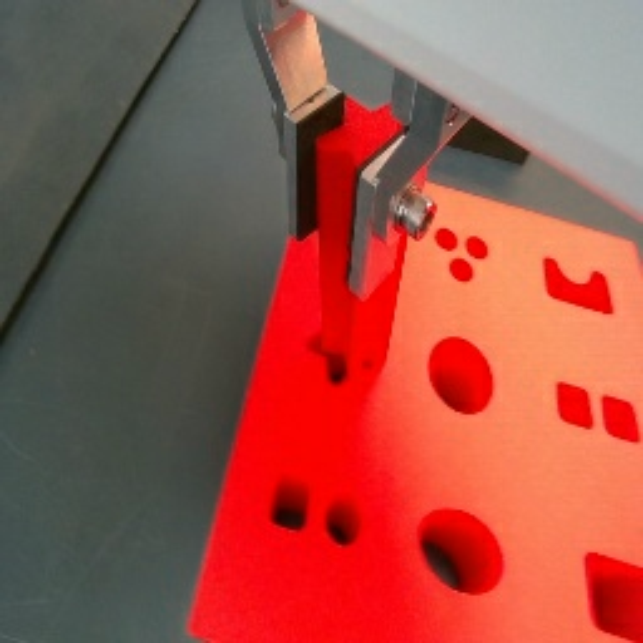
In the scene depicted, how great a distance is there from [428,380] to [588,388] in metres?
0.092

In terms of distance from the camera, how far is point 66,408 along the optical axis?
9.49 inches

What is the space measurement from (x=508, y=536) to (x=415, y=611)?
5.3cm

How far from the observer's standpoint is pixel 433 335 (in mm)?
224

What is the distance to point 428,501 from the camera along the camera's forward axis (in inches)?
7.26

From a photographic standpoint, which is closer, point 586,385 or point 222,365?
point 586,385

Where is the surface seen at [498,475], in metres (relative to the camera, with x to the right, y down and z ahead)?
(0.091, 0.056, 0.192)

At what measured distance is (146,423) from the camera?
0.241 meters

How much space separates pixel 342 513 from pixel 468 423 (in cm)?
7.4

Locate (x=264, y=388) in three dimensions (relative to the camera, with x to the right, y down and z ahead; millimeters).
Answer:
(-25, 25, 203)

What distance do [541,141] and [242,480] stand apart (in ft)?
0.517

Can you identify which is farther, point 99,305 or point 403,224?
point 99,305

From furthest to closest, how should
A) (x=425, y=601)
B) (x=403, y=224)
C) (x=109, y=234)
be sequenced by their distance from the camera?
(x=109, y=234) → (x=425, y=601) → (x=403, y=224)

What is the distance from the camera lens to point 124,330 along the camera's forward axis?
0.267m

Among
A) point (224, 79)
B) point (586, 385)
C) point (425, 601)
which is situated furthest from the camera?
point (224, 79)

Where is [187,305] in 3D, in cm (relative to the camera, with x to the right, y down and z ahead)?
(-9.0, -1.0, 27.9)

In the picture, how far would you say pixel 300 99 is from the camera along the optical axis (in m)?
0.130

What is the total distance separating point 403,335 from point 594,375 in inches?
4.33

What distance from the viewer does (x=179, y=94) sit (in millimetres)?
381

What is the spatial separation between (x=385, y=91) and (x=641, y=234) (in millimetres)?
257

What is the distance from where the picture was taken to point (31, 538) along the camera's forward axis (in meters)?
0.209

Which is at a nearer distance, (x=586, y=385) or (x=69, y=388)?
(x=586, y=385)

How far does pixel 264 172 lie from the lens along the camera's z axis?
34.2 centimetres
